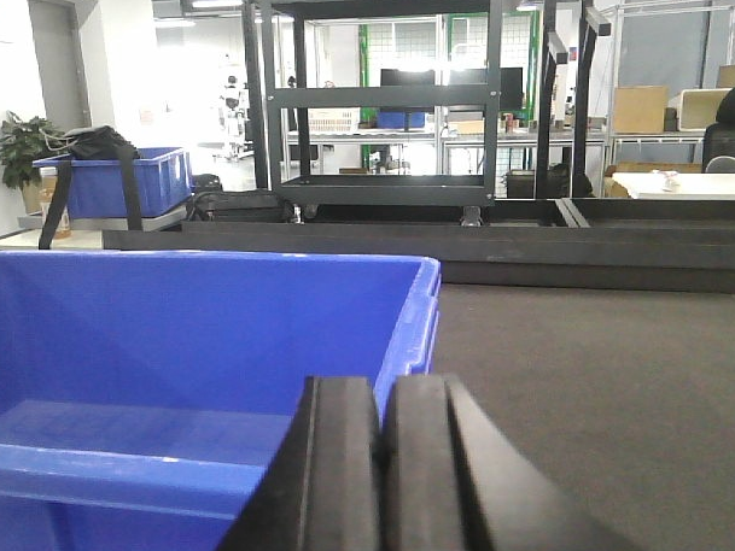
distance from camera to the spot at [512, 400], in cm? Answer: 66.3
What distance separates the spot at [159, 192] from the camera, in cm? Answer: 179.1
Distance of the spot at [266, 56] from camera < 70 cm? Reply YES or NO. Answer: NO
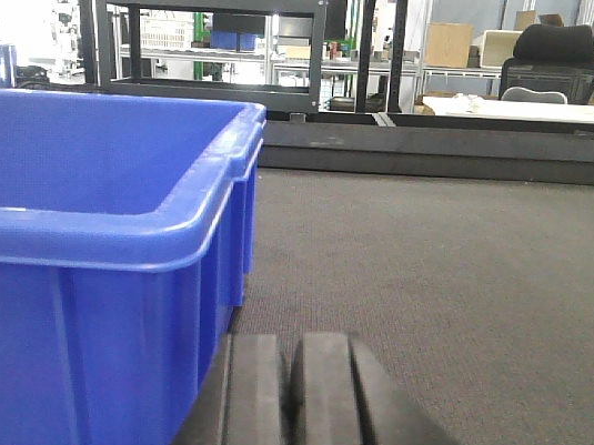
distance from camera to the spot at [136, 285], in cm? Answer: 20.5
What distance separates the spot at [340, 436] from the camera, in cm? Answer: 8.3
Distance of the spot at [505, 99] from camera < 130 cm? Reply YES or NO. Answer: NO
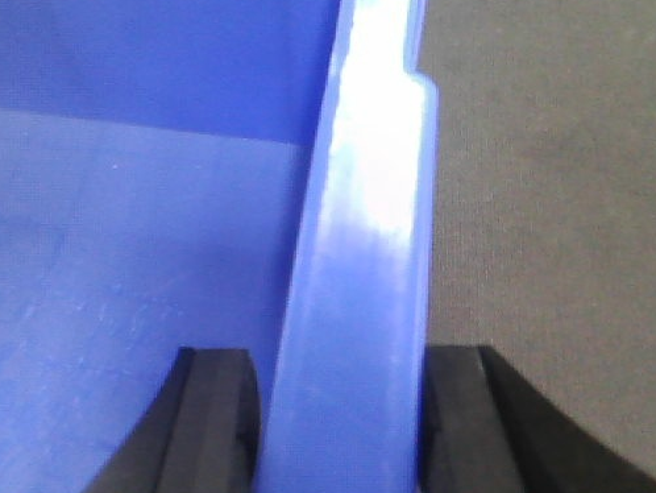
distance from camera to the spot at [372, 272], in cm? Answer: 11.7
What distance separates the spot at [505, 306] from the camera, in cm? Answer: 33.5
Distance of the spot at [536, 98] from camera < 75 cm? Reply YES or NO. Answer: YES
